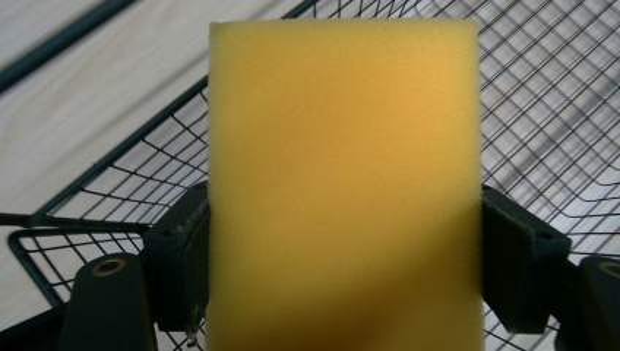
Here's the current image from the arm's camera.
depth from camera for the spot at pixel (587, 18)
In inches, please. -> 7
From where this photo was taken, how far away is the spot at pixel (19, 168)? In inches, please. -> 7
If you measured straight from the spot at pixel (587, 18) to the spot at pixel (79, 68) with a ruler, what would you get? In inches, please. -> 12
Please compute the straight-line distance between the spot at pixel (505, 307) and the spot at pixel (165, 196). In inches, please. -> 6
